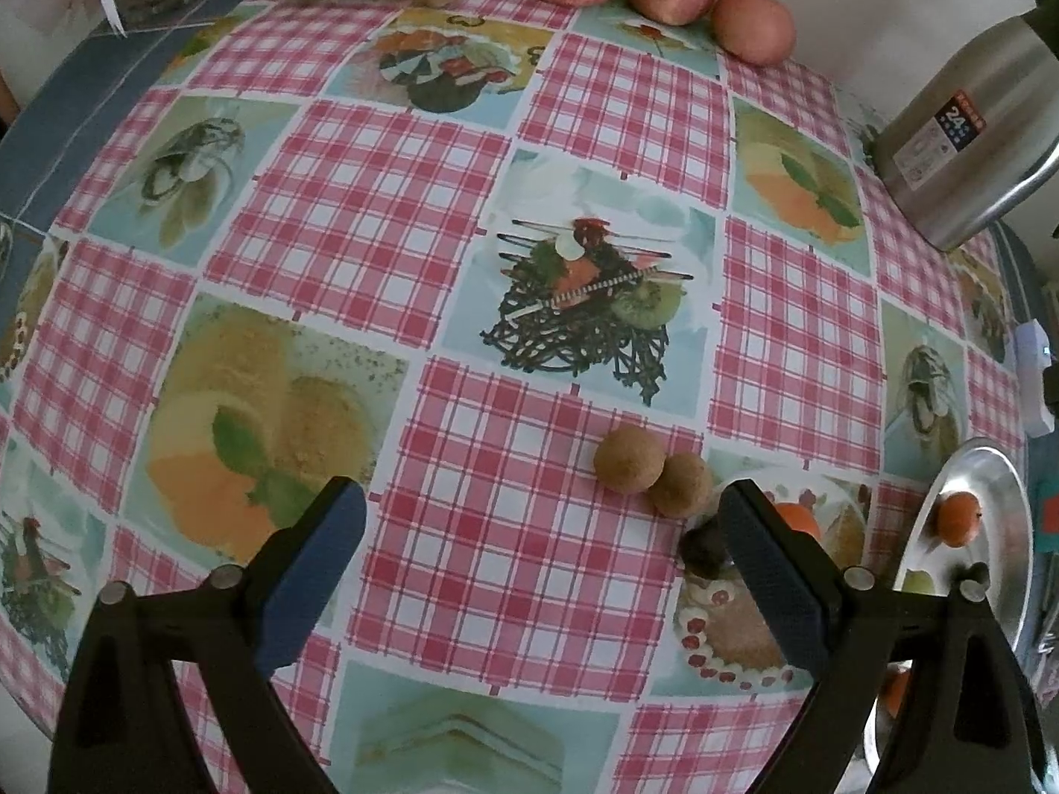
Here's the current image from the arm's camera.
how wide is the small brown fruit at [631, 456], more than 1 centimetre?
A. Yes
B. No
A.
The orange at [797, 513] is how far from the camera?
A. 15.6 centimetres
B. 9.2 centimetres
A.
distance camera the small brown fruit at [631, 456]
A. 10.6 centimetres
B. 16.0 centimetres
B.
